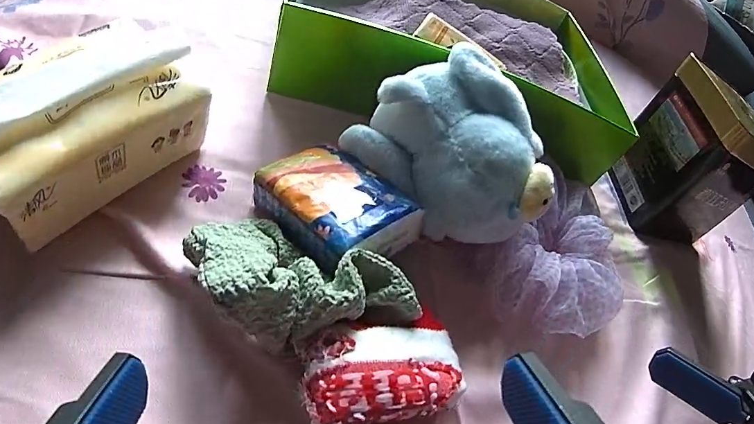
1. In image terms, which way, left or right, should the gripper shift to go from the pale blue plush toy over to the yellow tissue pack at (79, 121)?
left
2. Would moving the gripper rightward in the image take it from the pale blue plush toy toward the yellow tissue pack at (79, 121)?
no
